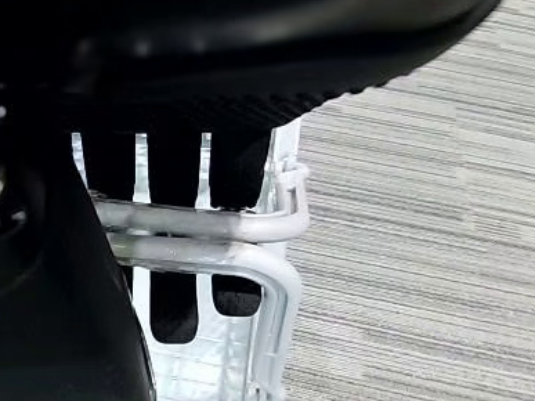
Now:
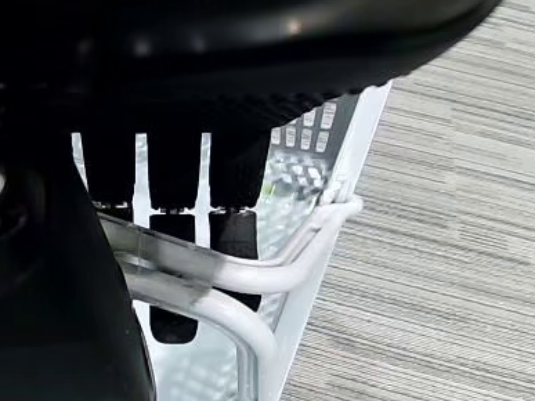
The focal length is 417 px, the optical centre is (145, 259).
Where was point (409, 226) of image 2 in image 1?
[426, 220]
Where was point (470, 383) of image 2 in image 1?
[499, 367]
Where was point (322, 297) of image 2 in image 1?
[350, 292]
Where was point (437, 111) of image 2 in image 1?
[442, 110]
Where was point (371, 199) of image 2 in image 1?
[388, 197]
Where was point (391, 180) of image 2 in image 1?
[405, 177]
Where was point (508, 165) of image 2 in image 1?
[513, 158]
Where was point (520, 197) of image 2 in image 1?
[528, 188]
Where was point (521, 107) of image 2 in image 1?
[520, 103]
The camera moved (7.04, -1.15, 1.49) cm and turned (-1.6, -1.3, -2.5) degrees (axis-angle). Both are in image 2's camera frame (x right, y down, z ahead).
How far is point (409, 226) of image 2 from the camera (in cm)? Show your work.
Same point in image 1: (426, 220)
Lens distortion: small
Corrected for the turn = (426, 220) rotated by (1.6, 1.3, 2.5) degrees = (442, 220)
Parallax in x = 442 − 409 = 33 px
Pixels from centre = 442 − 145 = 297 px
Depth = (focal length × move right − pixels from centre × move ahead) ÷ parallax = (417 × 7.04 − 297 × 1.49) ÷ 33 = (2935.68 − 442.53) ÷ 33 = 2493.15 ÷ 33 = 75.5 cm
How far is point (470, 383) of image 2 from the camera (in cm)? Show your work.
Same point in image 1: (499, 367)
Lens distortion: small
Corrected for the turn = (499, 367) rotated by (1.6, 1.3, 2.5) degrees = (508, 372)
Parallax in x = 508 − 470 = 38 px
Pixels from centre = 508 − 145 = 363 px
Depth = (focal length × move right − pixels from centre × move ahead) ÷ parallax = (417 × 7.04 − 363 × 1.49) ÷ 38 = (2935.68 − 540.87) ÷ 38 = 2394.81 ÷ 38 = 63.0 cm
